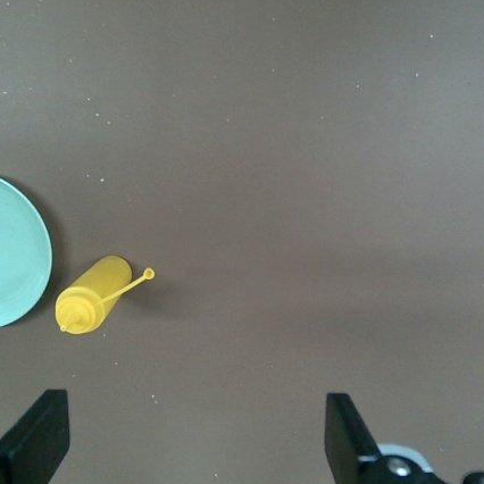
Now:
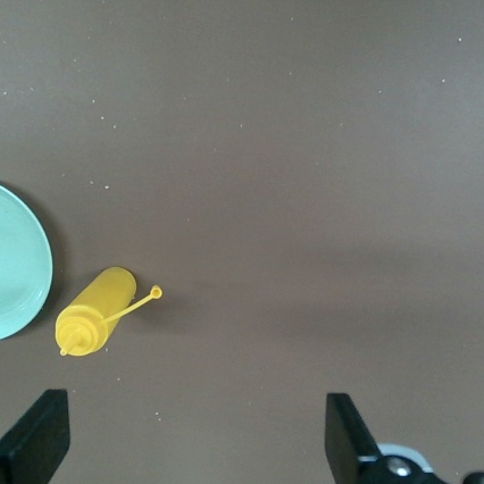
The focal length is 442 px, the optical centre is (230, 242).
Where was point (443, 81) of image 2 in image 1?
[417, 75]
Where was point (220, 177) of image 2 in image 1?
[209, 169]
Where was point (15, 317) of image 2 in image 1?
[17, 305]
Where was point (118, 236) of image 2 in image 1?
[114, 226]
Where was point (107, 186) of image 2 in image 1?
[102, 179]
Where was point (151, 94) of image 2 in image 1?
[143, 92]
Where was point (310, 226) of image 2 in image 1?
[295, 214]
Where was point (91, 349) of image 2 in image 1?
[89, 327]
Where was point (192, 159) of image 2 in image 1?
[182, 152]
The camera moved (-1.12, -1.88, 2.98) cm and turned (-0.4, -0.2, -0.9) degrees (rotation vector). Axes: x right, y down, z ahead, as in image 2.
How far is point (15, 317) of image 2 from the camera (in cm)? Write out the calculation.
Same point in image 1: (17, 305)
Lens distortion: small
With the camera's turn undone = (17, 305) rotated by (0.4, 0.2, 0.9) degrees = (18, 298)
Shift in y = 298 - 317 = -19 px
Pixels from centre = 298 - 242 = 56 px
Depth = (focal length · move down - pixels from centre · move ahead) / shift = (442 · (-1.88) - 56 · 2.98) / (-19) = (-830.96 - 166.88) / (-19) = -997.84 / (-19) = 52.5 cm
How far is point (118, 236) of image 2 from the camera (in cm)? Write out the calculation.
Same point in image 1: (114, 226)
Lens distortion: small
With the camera's turn undone = (114, 226) rotated by (0.4, 0.2, 0.9) degrees = (116, 221)
Shift in y = 221 - 236 = -15 px
Pixels from centre = 221 - 242 = -21 px
Depth = (focal length · move down - pixels from centre · move ahead) / shift = (442 · (-1.88) - (-21) · 2.98) / (-15) = (-830.96 - (-62.58)) / (-15) = -768.38 / (-15) = 51.2 cm
